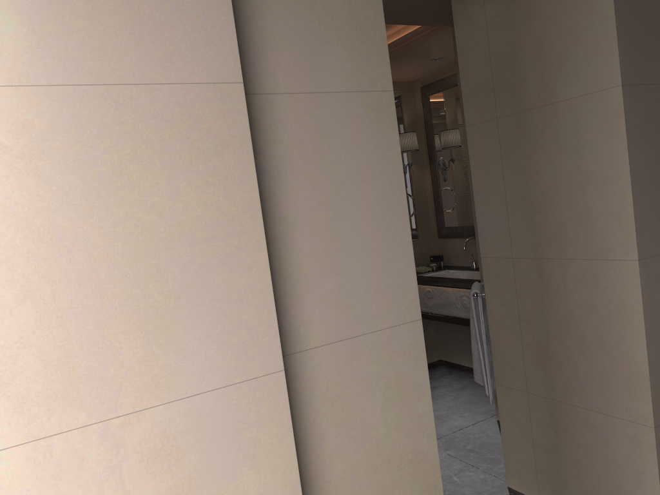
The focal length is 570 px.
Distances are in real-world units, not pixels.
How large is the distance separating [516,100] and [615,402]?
130cm

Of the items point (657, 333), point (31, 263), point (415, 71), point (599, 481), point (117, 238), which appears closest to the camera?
point (31, 263)

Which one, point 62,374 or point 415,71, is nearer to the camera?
point 62,374

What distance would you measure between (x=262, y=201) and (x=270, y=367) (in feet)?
1.29

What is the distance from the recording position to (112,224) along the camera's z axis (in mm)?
1097

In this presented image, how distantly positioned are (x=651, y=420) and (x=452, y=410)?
1.90 meters

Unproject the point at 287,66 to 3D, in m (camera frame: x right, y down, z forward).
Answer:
(-0.10, -0.44, 1.40)

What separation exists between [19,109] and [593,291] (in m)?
2.07

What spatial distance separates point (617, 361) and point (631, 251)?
445 mm

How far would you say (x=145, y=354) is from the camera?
1.13 meters

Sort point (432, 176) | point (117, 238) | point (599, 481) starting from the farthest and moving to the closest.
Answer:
point (432, 176) → point (599, 481) → point (117, 238)

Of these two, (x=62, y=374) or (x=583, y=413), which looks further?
(x=583, y=413)

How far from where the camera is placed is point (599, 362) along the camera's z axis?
2290 mm

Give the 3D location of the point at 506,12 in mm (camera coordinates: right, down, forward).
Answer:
(751, -997, 2425)

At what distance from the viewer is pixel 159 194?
3.74ft

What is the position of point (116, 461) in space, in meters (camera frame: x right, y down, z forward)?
(-0.41, 0.41, 1.10)

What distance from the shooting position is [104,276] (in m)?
1.09

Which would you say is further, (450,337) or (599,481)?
(450,337)

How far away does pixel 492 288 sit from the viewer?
9.01 feet

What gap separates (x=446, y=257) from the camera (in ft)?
16.4

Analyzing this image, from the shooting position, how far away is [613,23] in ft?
6.66

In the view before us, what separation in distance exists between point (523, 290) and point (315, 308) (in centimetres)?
146

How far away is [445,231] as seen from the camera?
16.1ft
